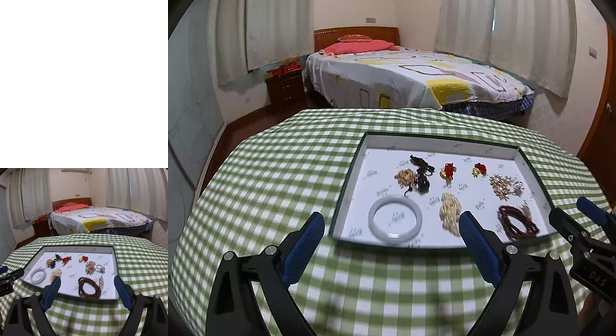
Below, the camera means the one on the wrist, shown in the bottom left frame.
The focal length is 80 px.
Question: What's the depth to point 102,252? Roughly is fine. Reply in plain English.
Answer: It's 32 cm away.

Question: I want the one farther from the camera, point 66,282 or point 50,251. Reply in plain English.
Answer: Point 50,251 lies farther out.

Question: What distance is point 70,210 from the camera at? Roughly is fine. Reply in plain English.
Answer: It's 184 cm away.

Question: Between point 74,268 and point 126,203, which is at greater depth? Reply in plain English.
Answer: Point 126,203 is more distant.

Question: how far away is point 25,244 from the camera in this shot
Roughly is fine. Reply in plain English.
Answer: Maybe 185 cm.

